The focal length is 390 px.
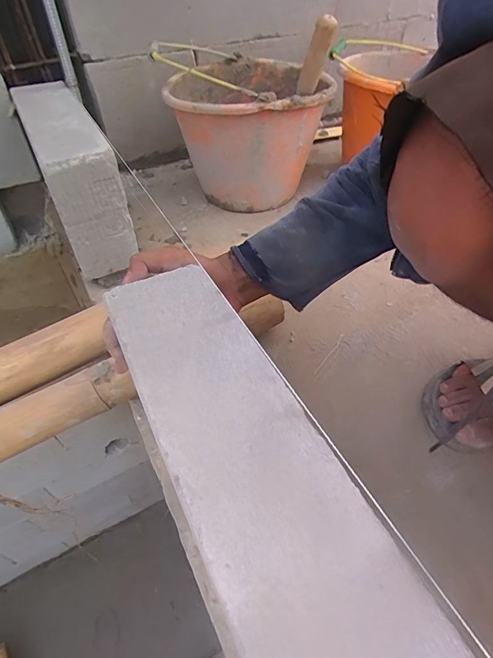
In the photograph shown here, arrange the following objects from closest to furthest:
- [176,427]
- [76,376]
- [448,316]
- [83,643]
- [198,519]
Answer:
[198,519] → [176,427] → [76,376] → [448,316] → [83,643]

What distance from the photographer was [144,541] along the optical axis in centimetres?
212.8

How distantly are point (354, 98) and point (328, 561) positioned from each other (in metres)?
0.819

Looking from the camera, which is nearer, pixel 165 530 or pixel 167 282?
pixel 167 282

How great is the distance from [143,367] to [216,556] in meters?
0.144

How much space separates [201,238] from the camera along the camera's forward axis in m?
0.757

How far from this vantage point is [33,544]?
1960 mm

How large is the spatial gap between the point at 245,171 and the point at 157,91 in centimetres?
31.9

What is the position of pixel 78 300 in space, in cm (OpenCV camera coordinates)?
(-47.0, -8.0, 107.5)

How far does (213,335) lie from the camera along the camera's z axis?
1.048 ft

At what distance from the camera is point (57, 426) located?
458 millimetres

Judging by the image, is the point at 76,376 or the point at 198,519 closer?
the point at 198,519

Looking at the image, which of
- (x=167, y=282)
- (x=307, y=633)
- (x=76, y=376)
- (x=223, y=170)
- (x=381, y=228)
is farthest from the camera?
(x=223, y=170)

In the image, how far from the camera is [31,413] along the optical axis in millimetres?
445

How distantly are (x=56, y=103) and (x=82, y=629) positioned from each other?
2311 mm

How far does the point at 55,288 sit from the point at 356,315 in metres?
0.793

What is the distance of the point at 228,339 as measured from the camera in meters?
0.317

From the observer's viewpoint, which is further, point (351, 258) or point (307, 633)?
point (351, 258)

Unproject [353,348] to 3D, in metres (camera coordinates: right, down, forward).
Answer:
(0.157, 0.029, 0.568)

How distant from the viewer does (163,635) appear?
1978 millimetres

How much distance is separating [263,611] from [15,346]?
0.453 meters

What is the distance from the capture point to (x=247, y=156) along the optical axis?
711 mm

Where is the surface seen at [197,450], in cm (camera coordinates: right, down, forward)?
(-3.2, 8.0, 25.2)
